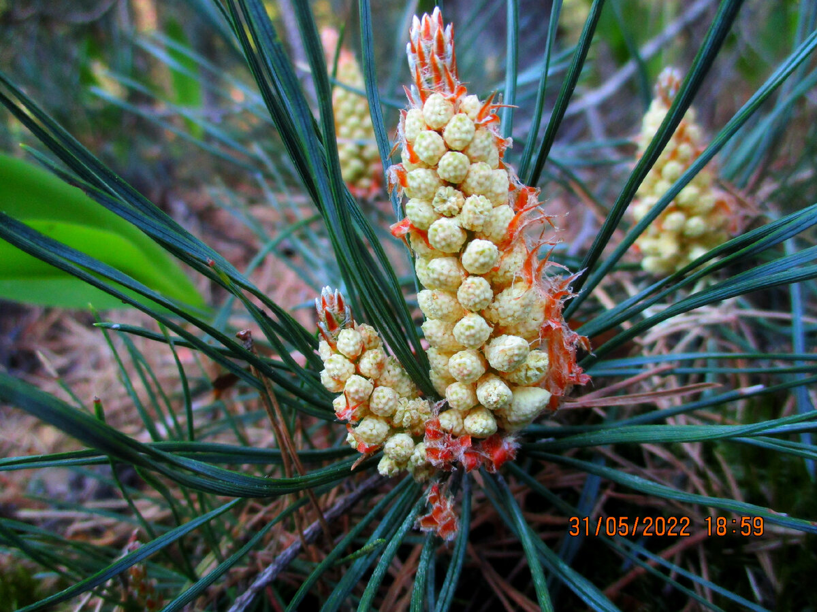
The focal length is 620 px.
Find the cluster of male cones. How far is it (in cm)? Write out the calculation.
Location: (459, 294)
Edge pixels: (438, 13), (446, 535)
Apparent size = sqrt((446 - 438)**2 + (535 - 13)**2) = 522 px
Real size ~ 5.8 cm
Depth = focal length * real size / apparent size = 620 * 5.8 / 522 = 6.9 cm
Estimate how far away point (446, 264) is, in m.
0.066
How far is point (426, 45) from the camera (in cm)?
6.5
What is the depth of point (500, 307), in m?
0.067
